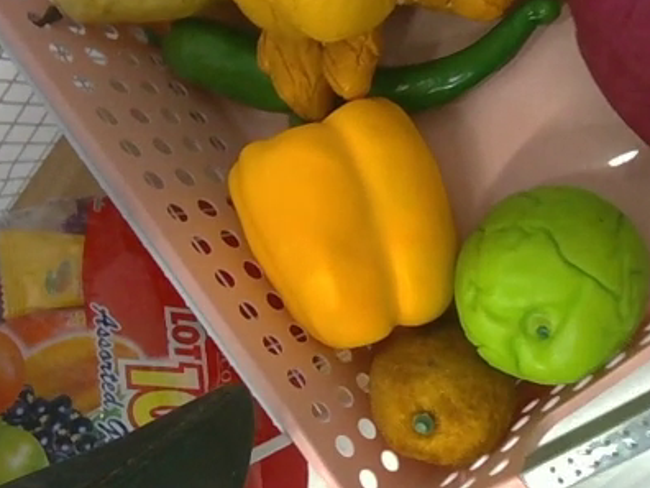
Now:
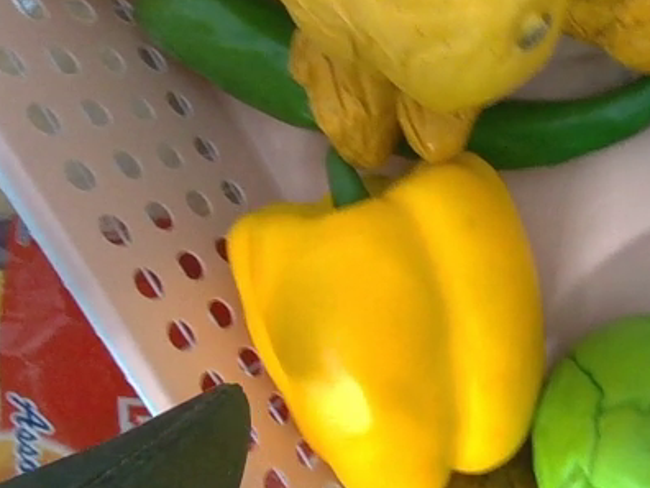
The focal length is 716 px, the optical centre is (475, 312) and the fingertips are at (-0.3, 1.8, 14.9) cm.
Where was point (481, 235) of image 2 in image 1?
[384, 136]
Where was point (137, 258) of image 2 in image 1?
[170, 198]
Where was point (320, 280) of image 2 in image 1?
[281, 179]
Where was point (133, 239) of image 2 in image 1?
[167, 187]
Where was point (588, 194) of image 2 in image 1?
[481, 122]
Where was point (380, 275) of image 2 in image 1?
[317, 166]
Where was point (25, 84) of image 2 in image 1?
[95, 97]
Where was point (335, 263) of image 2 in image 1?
[288, 165]
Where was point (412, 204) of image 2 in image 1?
[335, 121]
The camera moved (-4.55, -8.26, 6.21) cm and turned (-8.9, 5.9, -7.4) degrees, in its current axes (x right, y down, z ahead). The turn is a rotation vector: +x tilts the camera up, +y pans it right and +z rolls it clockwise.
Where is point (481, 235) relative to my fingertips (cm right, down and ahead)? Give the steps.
In image 1: (384, 136)
Lens distortion: small
Corrected for the turn = (384, 136) rotated by (8.9, -5.9, 7.4) degrees = (334, -8)
Parallax in y = -8 - 235 = -243 px
Pixels from centre = -8 - 312 = -320 px
Depth = (focal length * move down - pixels from centre * move ahead) / parallax = (716 * (-8.26) - (-320) * 6.21) / (-243) = (-5914.16 - (-1987.2)) / (-243) = -3926.96 / (-243) = 16.2 cm
Right of the camera = (x - centre x) * depth / focal length = (481 - 475) * 16.2 / 716 = 0.1 cm
Down from the camera = (y - centre y) * depth / focal length = (235 - 312) * 16.2 / 716 = -1.7 cm
From the fingertips = (right, down, depth) - fingertips = (0.1, -1.7, 16.2) - (-0.3, 1.8, 14.9) = (0.4, -3.5, 1.3) cm
Is that point where the fingertips would close? no
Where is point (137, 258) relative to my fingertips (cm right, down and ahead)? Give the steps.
In image 1: (170, 198)
Lens distortion: small
Corrected for the turn = (170, 198) rotated by (8.9, -5.9, 7.4) degrees = (90, 23)
Parallax in y = 23 - 258 = -235 px
Pixels from centre = 23 - 312 = -289 px
Depth = (focal length * move down - pixels from centre * move ahead) / parallax = (716 * (-8.26) - (-289) * 6.21) / (-235) = (-5914.16 - (-1794.69)) / (-235) = -4119.47 / (-235) = 17.5 cm
Right of the camera = (x - centre x) * depth / focal length = (137 - 475) * 17.5 / 716 = -8.3 cm
Down from the camera = (y - centre y) * depth / focal length = (258 - 312) * 17.5 / 716 = -1.3 cm
From the fingertips = (right, down, depth) - fingertips = (-8.3, -1.3, 17.5) - (-0.3, 1.8, 14.9) = (-8.0, -3.1, 2.6) cm
Is that point where the fingertips would close? no
